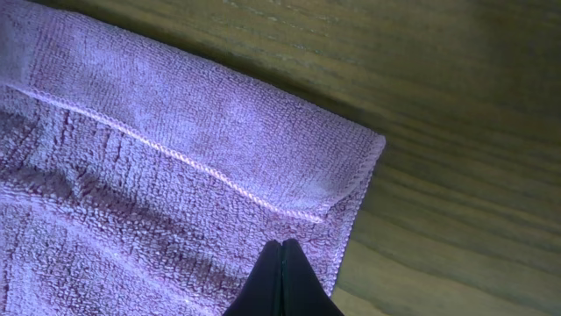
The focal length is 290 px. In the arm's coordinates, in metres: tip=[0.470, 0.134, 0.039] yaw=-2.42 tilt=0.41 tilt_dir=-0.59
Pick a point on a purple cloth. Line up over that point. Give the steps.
Purple cloth: pixel (173, 165)
Spot straight below the gripper: (288, 225)
Gap right in the picture: about -0.059 m
Gap up in the picture: about 0.028 m
Picture right, in the arm's axes = (cos(yaw), sin(yaw)) = (cos(-2.42), sin(-2.42)) = (-0.751, -0.661)
Picture up, in the arm's axes = (-sin(yaw), cos(yaw)) = (0.661, -0.751)
Move = gap right * picture right + gap up * picture up = -0.059 * (-0.751, -0.661) + 0.028 * (0.661, -0.751) = (0.063, 0.018) m
Target = tip + move = (0.470, 0.134) + (0.063, 0.018) = (0.533, 0.152) m
Length of the move = sqrt(0.063^2 + 0.018^2) = 0.066 m
Lined up before the move (within 0.02 m)? 0.066 >= 0.02, so no
